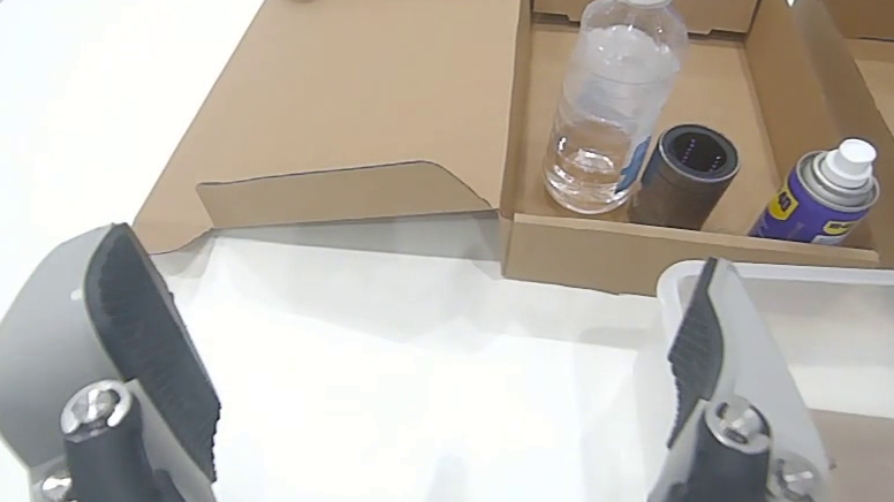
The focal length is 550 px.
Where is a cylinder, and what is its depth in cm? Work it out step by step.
Position in the image: (692, 164)
Edges: (648, 165), (721, 195)
Span in the image = √((721 − 648)² + (195 − 165)²) = 79 px
Actual span ≈ 4.7 cm
Distance from the camera = focal length × actual span / span in the image = 550 × 4.7 / 79 = 32.7 cm
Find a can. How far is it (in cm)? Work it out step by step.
Position in the image: (810, 210)
Edges: (783, 186), (848, 231)
Span in the image = √((848 − 783)² + (231 − 186)²) = 79 px
Actual span ≈ 4.1 cm
Distance from the camera = focal length × actual span / span in the image = 550 × 4.1 / 79 = 28.5 cm
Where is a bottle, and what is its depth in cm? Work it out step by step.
Position in the image: (631, 42)
Edges: (570, 62), (670, 89)
Span in the image = √((670 − 570)² + (89 − 62)²) = 104 px
Actual span ≈ 5.8 cm
Distance from the camera = focal length × actual span / span in the image = 550 × 5.8 / 104 = 30.7 cm
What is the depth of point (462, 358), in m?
0.340
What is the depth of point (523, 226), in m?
0.322
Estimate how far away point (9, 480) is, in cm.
30.4
